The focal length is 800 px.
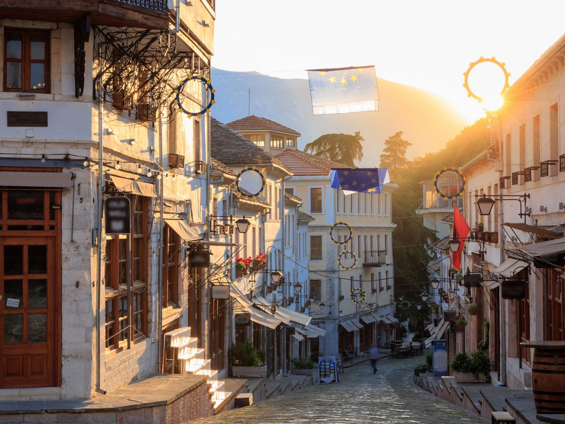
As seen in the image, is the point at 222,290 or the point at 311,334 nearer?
the point at 222,290

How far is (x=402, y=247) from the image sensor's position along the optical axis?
205ft

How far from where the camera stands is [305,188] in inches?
2115

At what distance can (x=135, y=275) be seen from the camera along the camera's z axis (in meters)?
15.1

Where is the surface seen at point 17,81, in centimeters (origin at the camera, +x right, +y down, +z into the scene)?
(-408, -200, 1211)

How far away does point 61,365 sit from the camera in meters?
12.1

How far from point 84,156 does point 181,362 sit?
6591 millimetres

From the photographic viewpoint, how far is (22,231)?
39.4 ft

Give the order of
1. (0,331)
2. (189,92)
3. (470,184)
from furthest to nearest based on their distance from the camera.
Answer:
(470,184) → (189,92) → (0,331)

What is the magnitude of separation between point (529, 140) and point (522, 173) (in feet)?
3.01

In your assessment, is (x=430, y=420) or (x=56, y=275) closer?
(x=56, y=275)

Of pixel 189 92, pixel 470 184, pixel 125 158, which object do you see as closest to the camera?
pixel 125 158

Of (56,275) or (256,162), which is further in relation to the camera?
(256,162)

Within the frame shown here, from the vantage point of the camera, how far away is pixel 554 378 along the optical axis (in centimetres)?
1223

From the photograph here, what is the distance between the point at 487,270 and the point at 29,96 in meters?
19.6

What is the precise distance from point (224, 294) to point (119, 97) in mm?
8286

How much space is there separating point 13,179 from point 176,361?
22.0 ft

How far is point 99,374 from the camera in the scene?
491 inches

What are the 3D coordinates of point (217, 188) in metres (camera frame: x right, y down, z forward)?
(-2.00, -0.74, 24.46)

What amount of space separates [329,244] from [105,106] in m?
40.1

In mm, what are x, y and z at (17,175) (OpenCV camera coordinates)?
(-3943, -538, 11736)

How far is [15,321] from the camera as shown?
12046mm

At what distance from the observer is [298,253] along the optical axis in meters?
45.7
